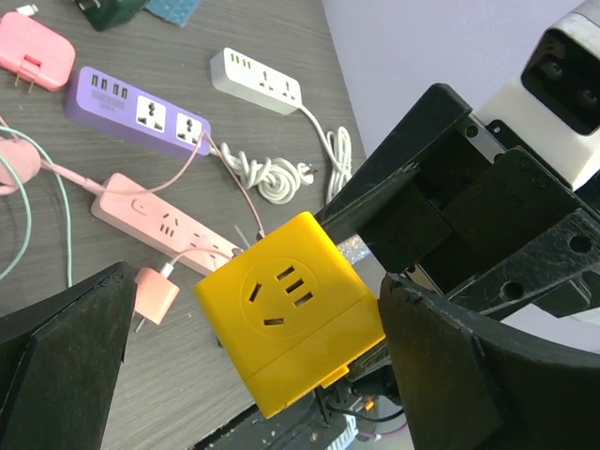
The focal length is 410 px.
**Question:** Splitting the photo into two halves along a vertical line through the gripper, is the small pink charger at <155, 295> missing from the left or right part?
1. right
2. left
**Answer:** 1

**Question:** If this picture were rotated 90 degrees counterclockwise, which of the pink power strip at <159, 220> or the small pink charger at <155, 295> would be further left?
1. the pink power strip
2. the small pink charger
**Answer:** 1

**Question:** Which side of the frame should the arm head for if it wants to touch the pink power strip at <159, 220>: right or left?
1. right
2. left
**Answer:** 2

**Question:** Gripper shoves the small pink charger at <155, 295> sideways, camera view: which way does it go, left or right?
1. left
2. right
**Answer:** 1

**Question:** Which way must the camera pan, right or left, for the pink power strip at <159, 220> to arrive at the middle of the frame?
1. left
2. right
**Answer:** 1

